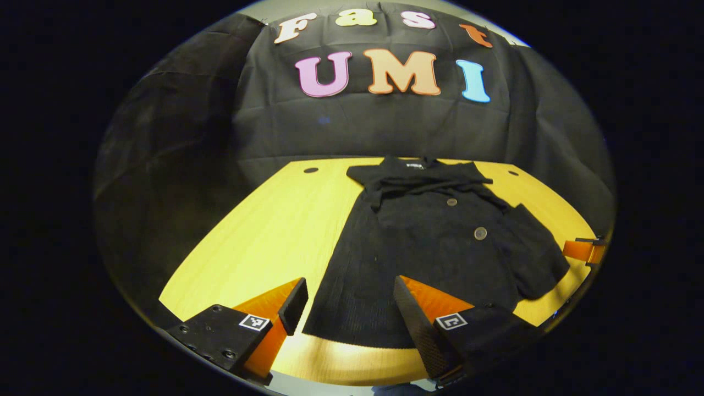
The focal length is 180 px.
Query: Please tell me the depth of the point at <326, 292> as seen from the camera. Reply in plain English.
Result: The depth of the point at <326, 292> is 0.172 m.
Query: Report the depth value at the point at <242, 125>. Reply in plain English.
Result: Relative to the camera, the point at <242, 125> sits at a depth of 0.749 m.
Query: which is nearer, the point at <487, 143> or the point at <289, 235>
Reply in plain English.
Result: Comparing the point at <487, 143> with the point at <289, 235>, the nearer to the camera is the point at <289, 235>.
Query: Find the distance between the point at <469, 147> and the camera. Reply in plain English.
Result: From the viewpoint of this photo, the point at <469, 147> is 0.664 m away.
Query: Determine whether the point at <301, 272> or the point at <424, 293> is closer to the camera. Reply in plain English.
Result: Between the point at <301, 272> and the point at <424, 293>, the one that comes first in depth is the point at <424, 293>.
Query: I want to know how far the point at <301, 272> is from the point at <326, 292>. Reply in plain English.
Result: The point at <326, 292> lies at a distance from the point at <301, 272> of about 0.054 m.
